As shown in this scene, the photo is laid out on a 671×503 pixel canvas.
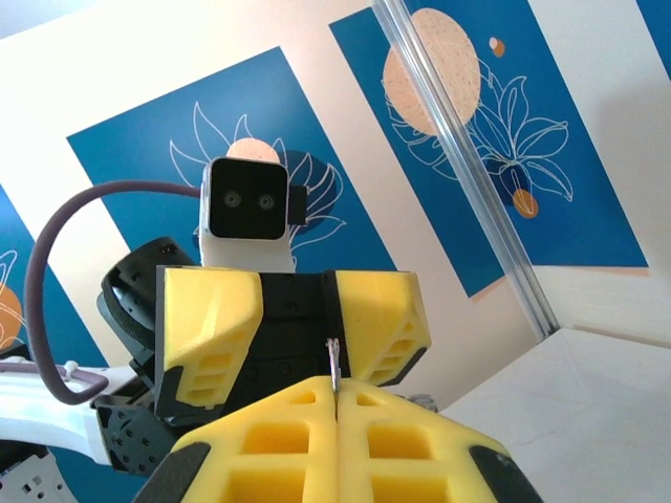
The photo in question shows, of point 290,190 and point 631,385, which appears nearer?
point 290,190

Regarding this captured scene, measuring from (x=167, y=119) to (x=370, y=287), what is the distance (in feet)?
2.26

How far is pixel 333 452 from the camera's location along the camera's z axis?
62 mm

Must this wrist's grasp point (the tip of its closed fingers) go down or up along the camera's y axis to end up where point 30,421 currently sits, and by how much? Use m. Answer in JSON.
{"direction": "down", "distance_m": 0.101}

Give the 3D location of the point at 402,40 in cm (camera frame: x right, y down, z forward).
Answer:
(13.6, -41.9, 81.1)

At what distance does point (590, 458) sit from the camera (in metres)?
0.50

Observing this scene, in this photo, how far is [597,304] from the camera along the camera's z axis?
2.384 ft

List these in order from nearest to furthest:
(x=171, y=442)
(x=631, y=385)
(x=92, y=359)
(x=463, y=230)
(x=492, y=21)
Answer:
(x=171, y=442), (x=631, y=385), (x=492, y=21), (x=92, y=359), (x=463, y=230)

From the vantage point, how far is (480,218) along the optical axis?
85.0 centimetres

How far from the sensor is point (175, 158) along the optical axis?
2.403ft

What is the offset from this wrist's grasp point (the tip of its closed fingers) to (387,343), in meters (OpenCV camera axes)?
(0.020, 0.002, 0.066)

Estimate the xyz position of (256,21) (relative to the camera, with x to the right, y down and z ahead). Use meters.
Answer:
(-0.145, -0.434, 0.772)

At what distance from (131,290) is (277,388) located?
12.2cm

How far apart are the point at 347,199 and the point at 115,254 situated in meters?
0.43

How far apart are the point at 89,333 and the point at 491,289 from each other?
76.3cm

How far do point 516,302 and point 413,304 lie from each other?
0.81m

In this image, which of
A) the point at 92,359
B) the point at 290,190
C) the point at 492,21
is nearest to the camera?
the point at 290,190

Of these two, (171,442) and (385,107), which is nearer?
(171,442)

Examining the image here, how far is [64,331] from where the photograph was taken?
2.248 ft

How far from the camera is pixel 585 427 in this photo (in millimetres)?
552

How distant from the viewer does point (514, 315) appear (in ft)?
2.85

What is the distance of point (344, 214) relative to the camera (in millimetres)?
795

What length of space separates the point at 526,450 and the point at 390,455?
0.61m

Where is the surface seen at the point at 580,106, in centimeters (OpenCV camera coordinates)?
(34.5, -20.3, 57.0)

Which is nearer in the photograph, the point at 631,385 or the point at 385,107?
the point at 631,385

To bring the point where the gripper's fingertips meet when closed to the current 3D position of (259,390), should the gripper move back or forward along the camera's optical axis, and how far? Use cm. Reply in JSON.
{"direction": "forward", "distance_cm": 9.2}

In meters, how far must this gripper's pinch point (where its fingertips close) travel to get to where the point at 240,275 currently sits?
0.05
